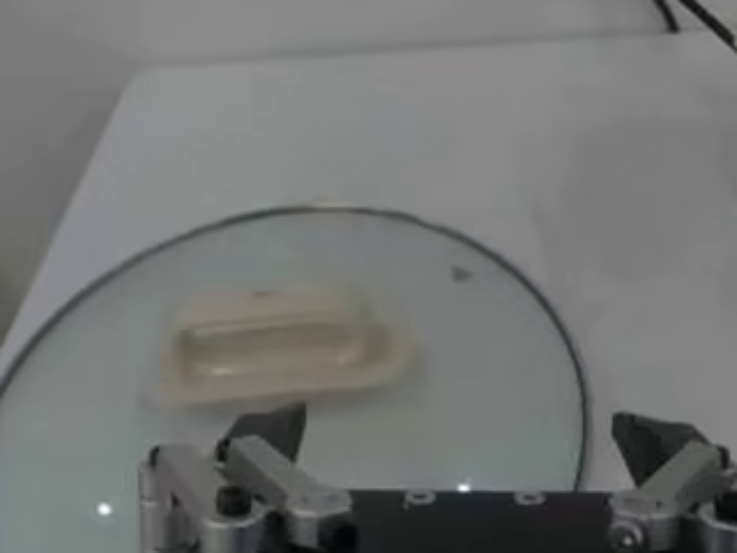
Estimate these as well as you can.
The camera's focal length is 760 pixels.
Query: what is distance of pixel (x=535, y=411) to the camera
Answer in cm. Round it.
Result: about 35 cm
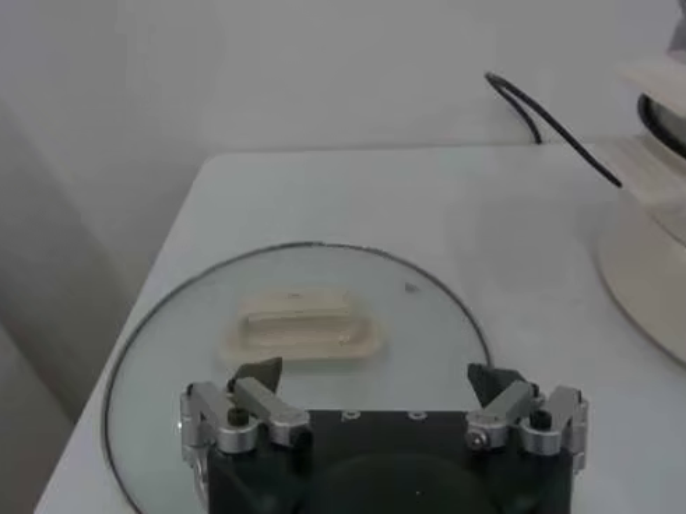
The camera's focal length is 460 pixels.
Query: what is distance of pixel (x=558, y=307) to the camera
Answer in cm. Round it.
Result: about 39 cm
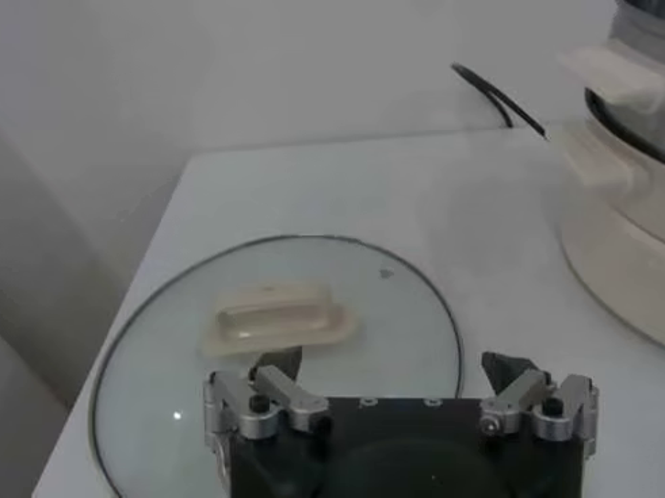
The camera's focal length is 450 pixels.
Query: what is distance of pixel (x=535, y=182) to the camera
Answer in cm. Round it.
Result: about 51 cm
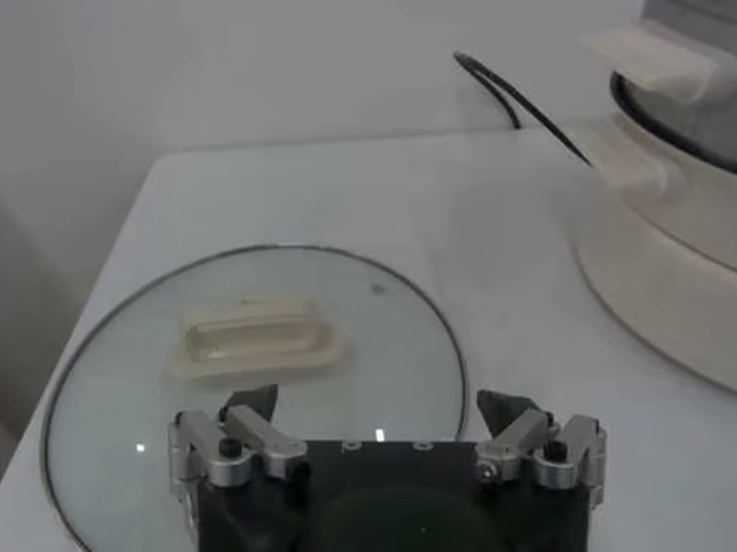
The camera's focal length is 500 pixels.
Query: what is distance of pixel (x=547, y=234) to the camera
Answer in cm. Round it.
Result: about 47 cm
